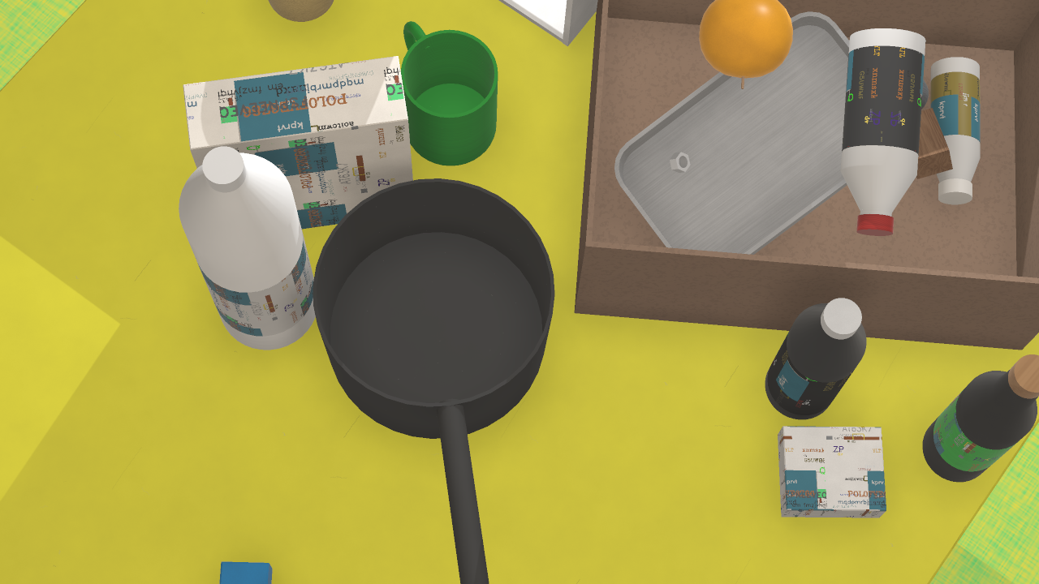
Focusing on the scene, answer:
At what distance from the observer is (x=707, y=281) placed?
1508mm

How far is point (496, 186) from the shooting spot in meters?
1.65

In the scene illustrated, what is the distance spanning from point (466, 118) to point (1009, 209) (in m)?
0.51

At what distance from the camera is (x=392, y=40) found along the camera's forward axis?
5.566 feet

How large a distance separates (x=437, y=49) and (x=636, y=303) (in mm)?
288

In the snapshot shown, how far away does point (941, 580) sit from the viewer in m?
2.25

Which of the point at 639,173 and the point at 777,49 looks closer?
the point at 777,49

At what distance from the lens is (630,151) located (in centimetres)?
161.6

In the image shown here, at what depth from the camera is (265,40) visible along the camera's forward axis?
1.69 m

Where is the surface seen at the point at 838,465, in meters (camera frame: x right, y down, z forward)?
(0.271, 0.148, 1.541)

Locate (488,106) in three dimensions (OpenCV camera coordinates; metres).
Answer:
(-0.027, -0.162, 1.576)

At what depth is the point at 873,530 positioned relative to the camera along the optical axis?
1.55 metres

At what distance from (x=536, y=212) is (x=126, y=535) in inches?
18.11

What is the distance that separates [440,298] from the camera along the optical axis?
1610 mm

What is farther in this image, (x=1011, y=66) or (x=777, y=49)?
(x=1011, y=66)

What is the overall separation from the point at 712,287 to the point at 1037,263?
0.956ft
